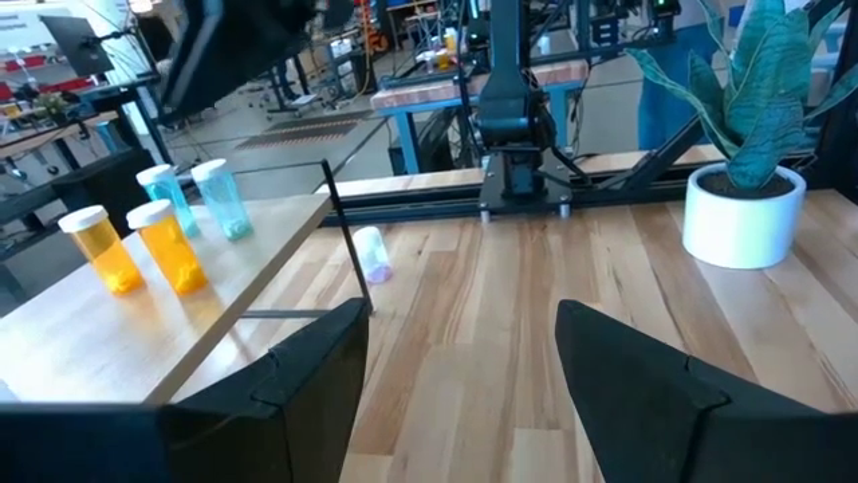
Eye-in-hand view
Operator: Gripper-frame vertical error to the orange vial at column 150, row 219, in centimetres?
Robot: down: 2.4 centimetres
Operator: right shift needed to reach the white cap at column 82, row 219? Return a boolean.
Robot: false
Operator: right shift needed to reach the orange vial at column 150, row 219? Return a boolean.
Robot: false
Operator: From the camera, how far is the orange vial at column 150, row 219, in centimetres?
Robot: 28.0 centimetres
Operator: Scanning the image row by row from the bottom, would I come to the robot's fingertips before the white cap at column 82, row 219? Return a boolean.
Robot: true
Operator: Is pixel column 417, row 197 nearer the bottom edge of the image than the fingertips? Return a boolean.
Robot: false
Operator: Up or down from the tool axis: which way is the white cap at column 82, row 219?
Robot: down
